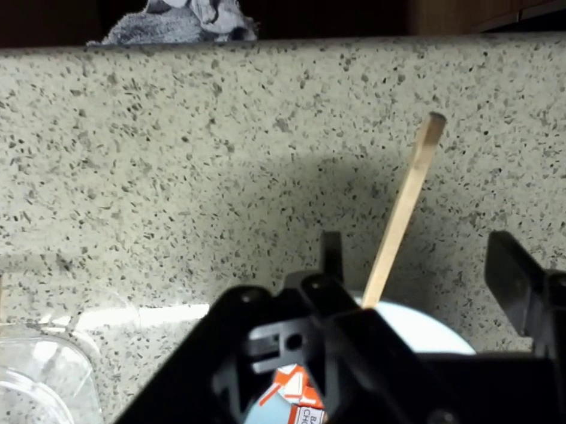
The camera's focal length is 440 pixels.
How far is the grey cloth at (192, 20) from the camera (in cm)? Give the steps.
True size ≈ 9.5 cm
Edges: (117, 22), (250, 19)
Size in pixels = sqrt((250 - 117)^2 + (22 - 19)^2) = 133 px
Depth = focal length * true size / size in pixels = 440 * 9.5 / 133 = 31.4 cm
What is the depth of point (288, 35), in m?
1.025
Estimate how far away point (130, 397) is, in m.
0.296
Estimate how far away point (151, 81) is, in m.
0.242
